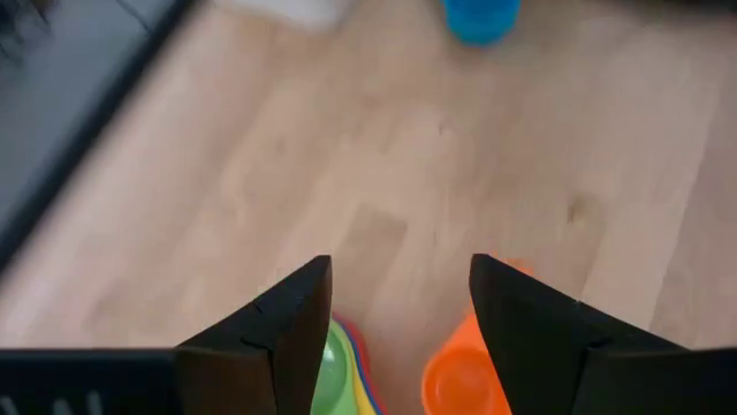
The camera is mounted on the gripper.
What is the lateral distance, with direction, from the gripper tips to the orange cup seen at 462,375? Use a full sentence.
Answer: The horizontal offset in the image from the tool tip to the orange cup seen at 462,375 is 5.3cm to the right.
What is the fingertip distance to the green cup seen at 334,368? Use a full sentence.
Answer: The green cup seen at 334,368 sits 14.9cm from the gripper's fingertips.
Robot, how far forward along the tool axis is the orange cup seen at 462,375 from your fingertips? Use a full sentence.
Answer: Measured along the approach axis, the fingertips are short of the orange cup seen at 462,375 by 11.0cm.
